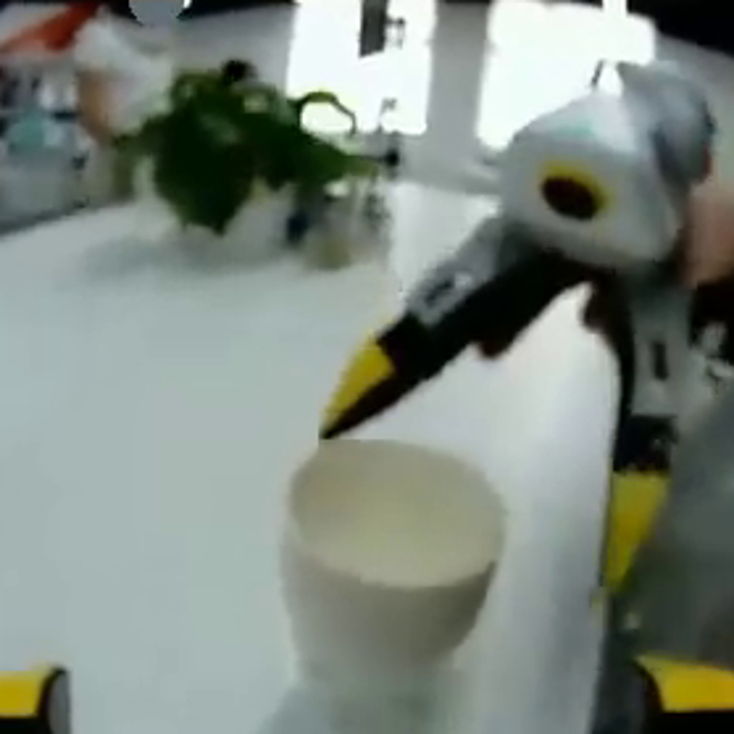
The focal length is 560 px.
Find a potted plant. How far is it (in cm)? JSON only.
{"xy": [232, 156], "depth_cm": 69.9}
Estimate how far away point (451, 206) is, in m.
1.517
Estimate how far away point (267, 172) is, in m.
0.740
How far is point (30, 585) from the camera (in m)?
0.271
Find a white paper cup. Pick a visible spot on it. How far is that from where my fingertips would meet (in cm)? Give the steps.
Where the fingertips would meet: pixel (322, 650), depth ≈ 12.4 cm
White paper cup: pixel (395, 524), depth ≈ 17.7 cm
Ahead = object depth - fingertip depth = 17.7 - 12.4 = 5.3 cm
Right of the fingertips ≈ 2.2 cm
Down from the fingertips ≈ -2.2 cm
Straight-line distance = √(ahead² + right² + down²) = √(5.3² + 2.2² + (-2.2)²) = 6.1 cm
